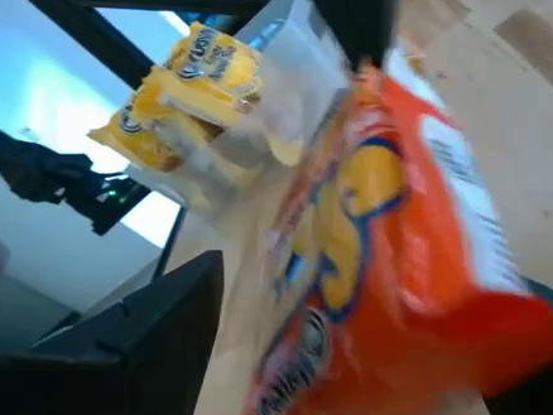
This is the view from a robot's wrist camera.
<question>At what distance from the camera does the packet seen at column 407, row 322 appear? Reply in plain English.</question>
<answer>The distance from the camera to the packet seen at column 407, row 322 comes out to 6.1 centimeters.</answer>
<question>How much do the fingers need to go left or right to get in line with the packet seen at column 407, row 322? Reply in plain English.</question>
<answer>Seen from the wrist camera, the packet seen at column 407, row 322 is offset from the fingertips by 0.7 centimeters right.</answer>
